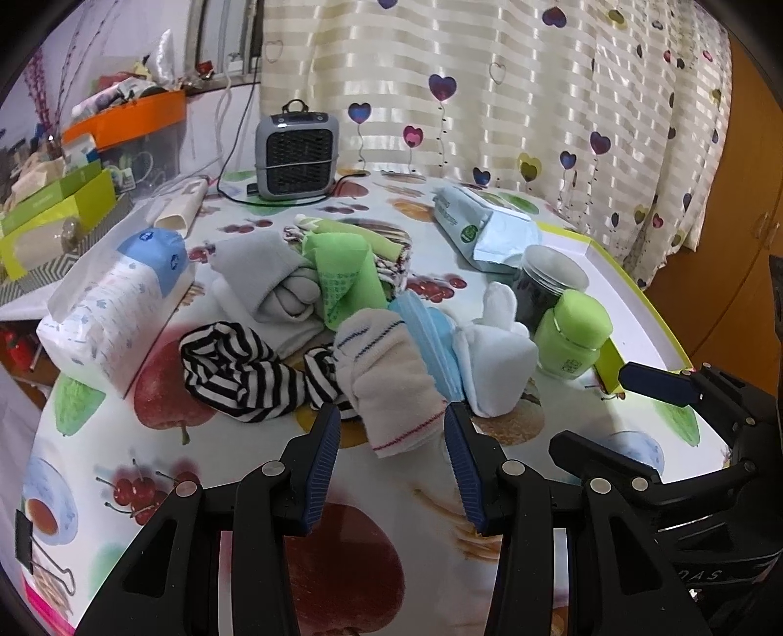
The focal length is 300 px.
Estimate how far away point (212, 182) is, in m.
0.450
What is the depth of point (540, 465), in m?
0.169
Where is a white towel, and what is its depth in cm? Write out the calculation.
Pixel: (381, 374)
Endpoints: (351, 316), (419, 445)
Apparent size = √((419 - 351)² + (445 - 316)²) = 146 px
Real size ≈ 7.5 cm
Depth = focal length · real size / apparent size = 300 · 7.5 / 146 = 15.4 cm
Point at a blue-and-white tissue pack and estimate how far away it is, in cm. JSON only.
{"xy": [493, 235], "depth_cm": 28.6}
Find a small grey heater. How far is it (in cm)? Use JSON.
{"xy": [294, 144], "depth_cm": 33.3}
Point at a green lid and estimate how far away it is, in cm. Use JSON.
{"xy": [583, 319], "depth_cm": 19.0}
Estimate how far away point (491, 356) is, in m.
0.173
